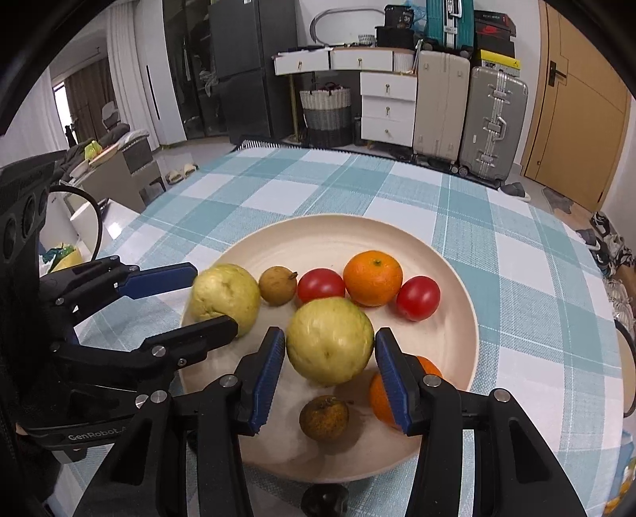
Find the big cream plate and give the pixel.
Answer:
[456, 319]
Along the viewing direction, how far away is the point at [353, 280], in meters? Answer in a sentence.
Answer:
It's 0.160m away.
